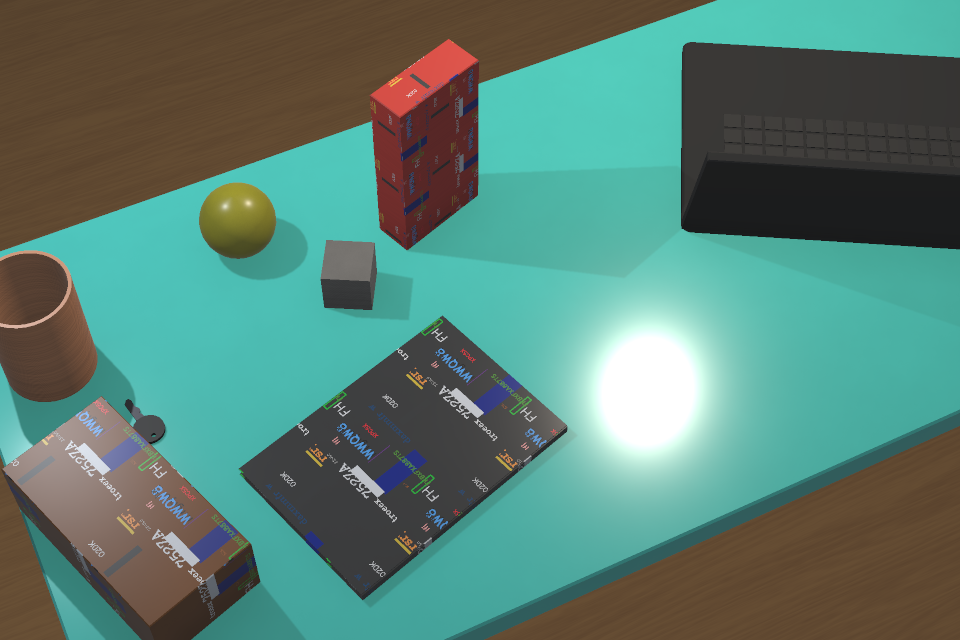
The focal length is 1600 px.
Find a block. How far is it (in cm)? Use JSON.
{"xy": [349, 275], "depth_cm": 134.9}
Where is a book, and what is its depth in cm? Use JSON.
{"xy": [402, 455], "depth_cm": 128.5}
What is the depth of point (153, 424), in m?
1.308
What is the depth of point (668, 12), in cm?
275.8
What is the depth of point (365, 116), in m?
2.615
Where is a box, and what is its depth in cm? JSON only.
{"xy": [426, 143], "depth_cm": 133.0}
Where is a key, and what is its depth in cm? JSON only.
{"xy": [146, 423], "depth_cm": 130.9}
